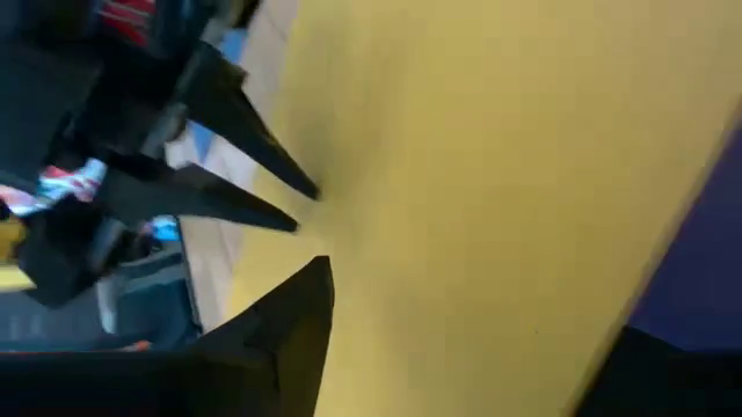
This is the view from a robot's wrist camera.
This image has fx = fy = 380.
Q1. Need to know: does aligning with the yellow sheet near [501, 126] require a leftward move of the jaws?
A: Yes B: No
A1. B

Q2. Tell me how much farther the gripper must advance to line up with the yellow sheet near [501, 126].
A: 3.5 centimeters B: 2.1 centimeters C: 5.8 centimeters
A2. B

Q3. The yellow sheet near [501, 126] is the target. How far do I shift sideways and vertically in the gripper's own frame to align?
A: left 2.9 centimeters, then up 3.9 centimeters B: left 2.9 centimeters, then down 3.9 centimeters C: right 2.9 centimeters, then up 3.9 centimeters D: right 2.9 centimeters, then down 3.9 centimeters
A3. C

